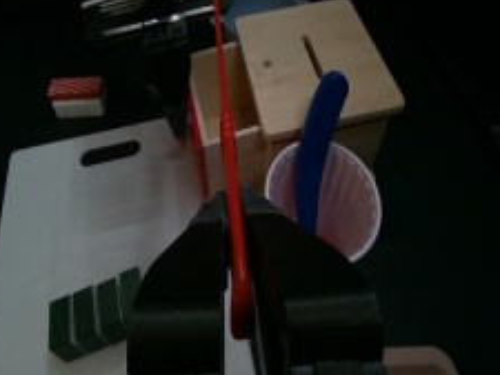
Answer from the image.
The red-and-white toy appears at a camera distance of 49cm.
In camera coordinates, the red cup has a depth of 36cm.
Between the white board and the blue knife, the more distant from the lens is the white board.
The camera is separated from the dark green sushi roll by 33cm.
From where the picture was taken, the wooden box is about 38cm away.
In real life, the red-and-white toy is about 7cm long.
